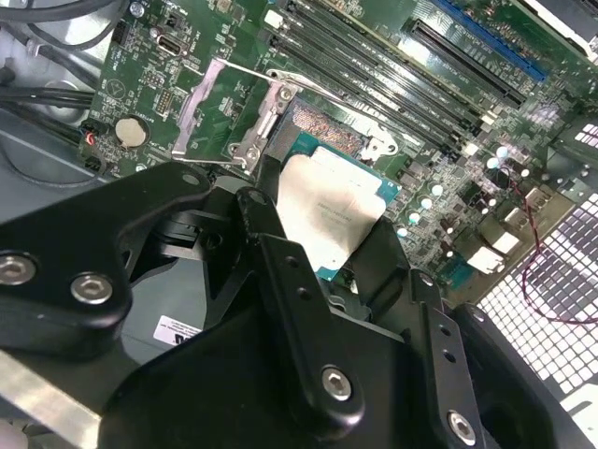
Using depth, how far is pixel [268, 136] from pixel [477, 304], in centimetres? 20.2
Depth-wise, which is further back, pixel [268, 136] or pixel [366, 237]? pixel [268, 136]
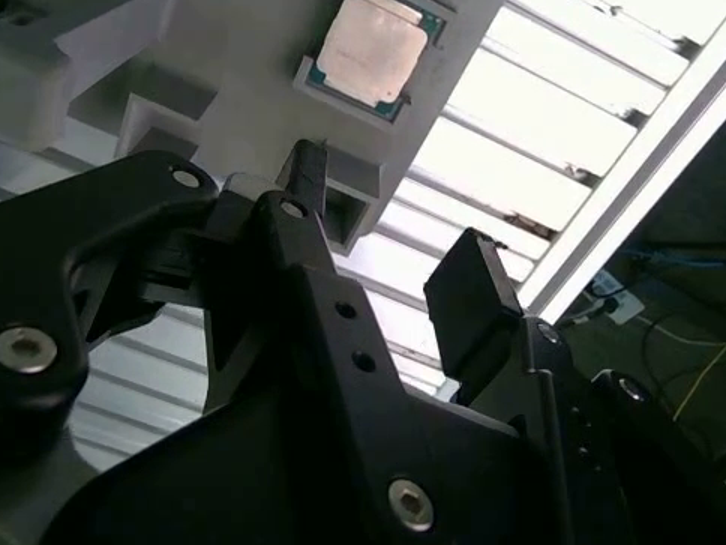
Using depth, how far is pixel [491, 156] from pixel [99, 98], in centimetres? 21.0
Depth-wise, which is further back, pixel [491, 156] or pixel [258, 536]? pixel [491, 156]
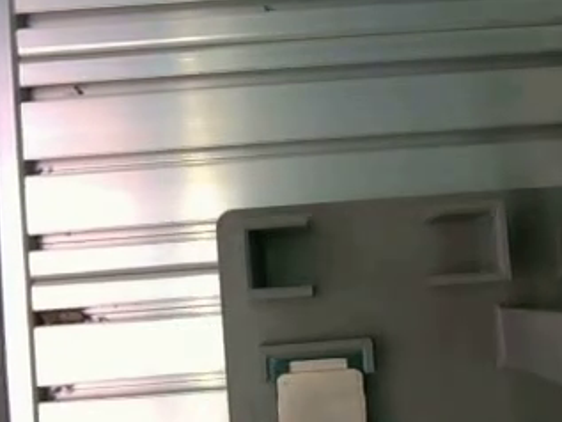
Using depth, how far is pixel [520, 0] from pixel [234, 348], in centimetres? 24.0
